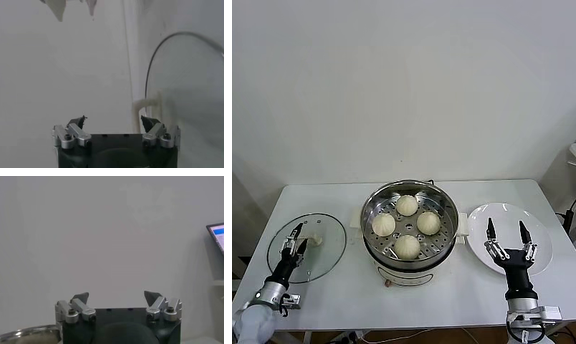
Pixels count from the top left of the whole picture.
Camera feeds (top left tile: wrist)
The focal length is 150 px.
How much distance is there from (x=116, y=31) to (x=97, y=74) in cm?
18.2

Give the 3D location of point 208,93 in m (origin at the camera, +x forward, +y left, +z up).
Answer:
(0.171, -0.107, -0.010)

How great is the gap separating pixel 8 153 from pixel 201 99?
0.603 metres

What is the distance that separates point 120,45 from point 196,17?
40.8cm

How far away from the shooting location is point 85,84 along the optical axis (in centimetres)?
55.3

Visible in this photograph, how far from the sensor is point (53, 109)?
1.739 ft

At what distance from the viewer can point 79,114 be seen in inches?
21.28

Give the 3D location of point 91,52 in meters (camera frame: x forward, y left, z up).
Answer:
(0.568, 0.080, 0.118)

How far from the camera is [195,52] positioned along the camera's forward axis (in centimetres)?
19.2

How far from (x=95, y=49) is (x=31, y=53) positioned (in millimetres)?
238

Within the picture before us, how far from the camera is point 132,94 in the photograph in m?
0.564

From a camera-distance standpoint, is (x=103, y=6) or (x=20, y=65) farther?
(x=103, y=6)

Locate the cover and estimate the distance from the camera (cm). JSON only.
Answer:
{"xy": [186, 81], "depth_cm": 21.7}

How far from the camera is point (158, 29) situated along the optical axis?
0.296 meters

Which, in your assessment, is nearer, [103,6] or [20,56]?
[20,56]

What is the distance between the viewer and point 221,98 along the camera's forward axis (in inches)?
5.93

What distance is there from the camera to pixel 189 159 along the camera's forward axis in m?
0.209
